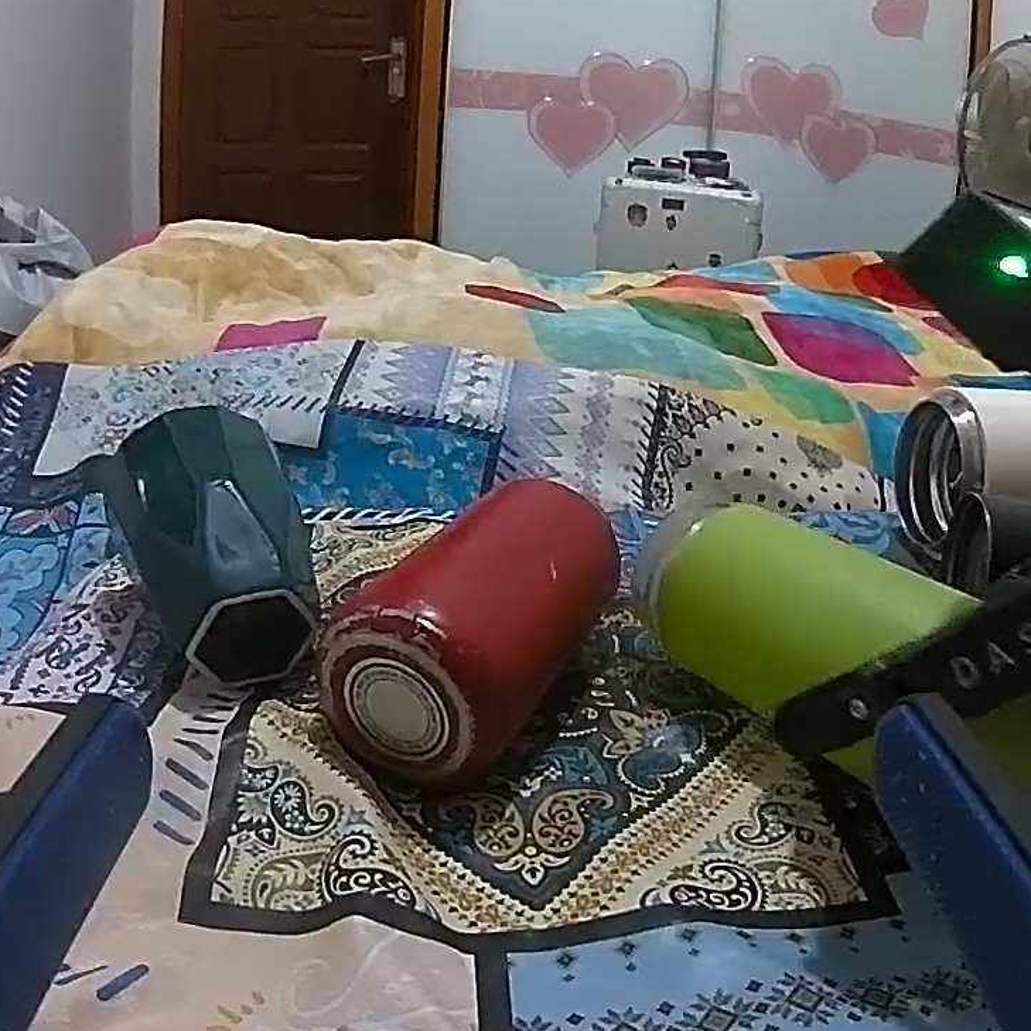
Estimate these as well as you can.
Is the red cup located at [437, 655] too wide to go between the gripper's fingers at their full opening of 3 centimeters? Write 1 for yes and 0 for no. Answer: 1
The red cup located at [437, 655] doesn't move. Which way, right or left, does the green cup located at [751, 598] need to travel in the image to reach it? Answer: left
